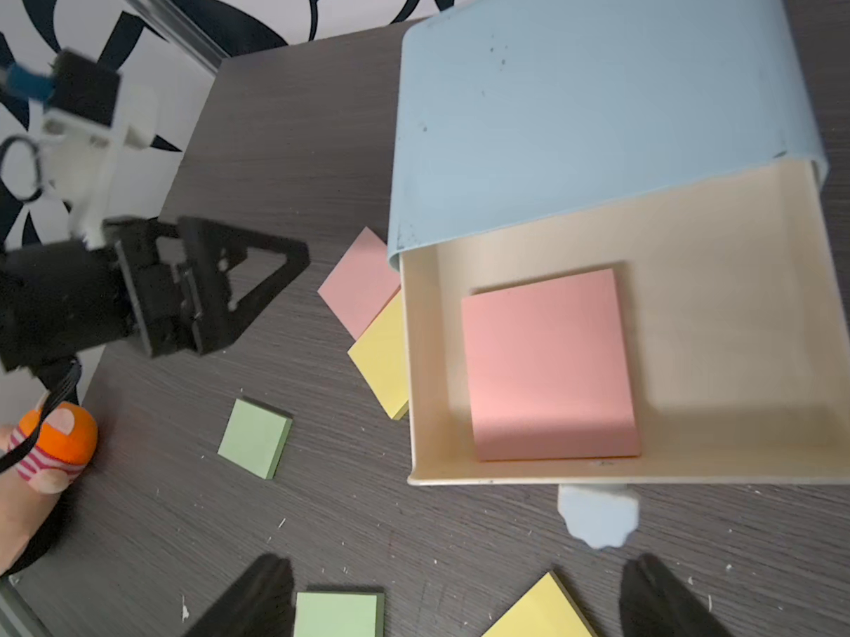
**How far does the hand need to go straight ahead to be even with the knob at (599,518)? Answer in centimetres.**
6.4 centimetres

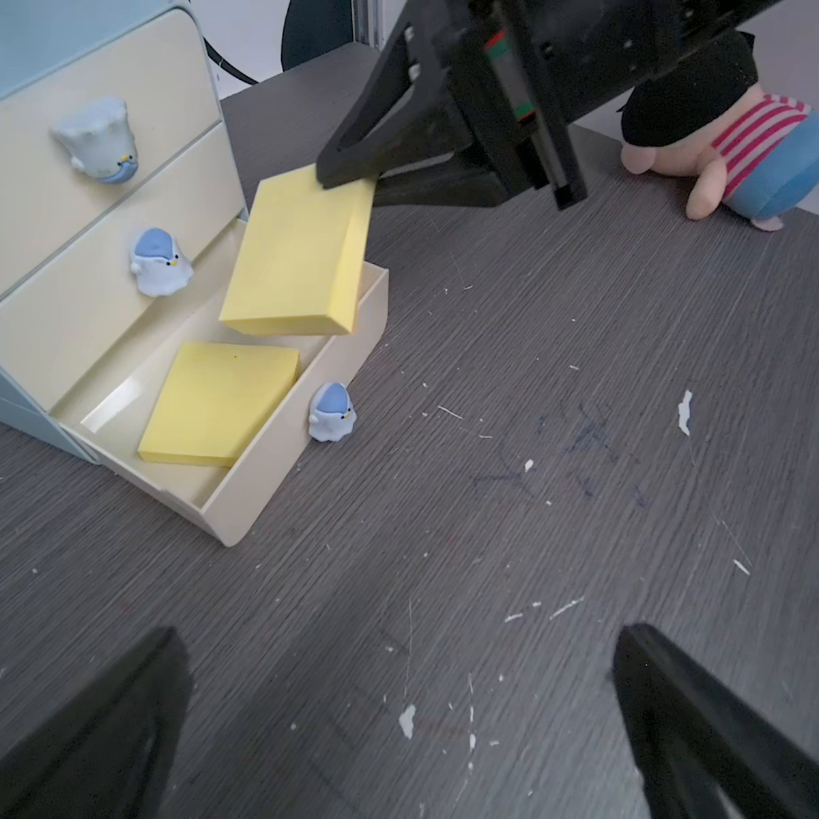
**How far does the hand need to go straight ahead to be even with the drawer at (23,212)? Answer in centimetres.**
13.1 centimetres

